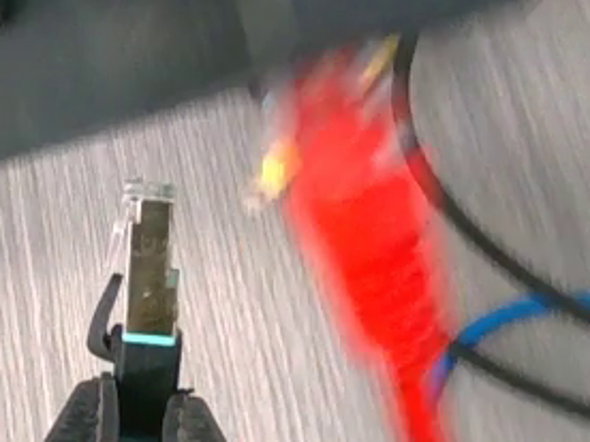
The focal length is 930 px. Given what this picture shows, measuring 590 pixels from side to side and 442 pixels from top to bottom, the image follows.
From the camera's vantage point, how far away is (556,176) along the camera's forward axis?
13.10 inches

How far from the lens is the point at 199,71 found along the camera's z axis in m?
0.089

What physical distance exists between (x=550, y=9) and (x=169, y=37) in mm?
285

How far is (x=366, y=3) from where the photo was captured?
0.082m

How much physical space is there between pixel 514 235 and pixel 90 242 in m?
0.163

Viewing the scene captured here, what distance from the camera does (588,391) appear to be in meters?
0.306

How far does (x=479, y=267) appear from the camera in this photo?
0.329 metres

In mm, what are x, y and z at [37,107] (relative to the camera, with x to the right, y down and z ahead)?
(-41, -18, 143)

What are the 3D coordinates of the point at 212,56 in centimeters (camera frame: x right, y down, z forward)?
(-0.8, -1.5, 8.6)

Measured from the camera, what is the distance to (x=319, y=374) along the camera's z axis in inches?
13.02

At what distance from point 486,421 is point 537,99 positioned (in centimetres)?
11.5

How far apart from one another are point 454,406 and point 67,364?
0.150 m

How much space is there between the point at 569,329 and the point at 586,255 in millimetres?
26

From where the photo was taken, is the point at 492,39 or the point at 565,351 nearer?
the point at 565,351

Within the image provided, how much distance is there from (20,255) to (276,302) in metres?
0.116

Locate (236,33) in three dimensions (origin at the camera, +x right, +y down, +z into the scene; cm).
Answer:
(-0.5, -1.6, 8.1)

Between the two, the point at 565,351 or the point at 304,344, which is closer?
the point at 565,351

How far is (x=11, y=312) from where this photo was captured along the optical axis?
14.68 inches

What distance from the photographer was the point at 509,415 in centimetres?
31.0

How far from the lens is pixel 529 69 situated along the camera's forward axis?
13.71 inches

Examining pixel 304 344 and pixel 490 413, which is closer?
pixel 490 413
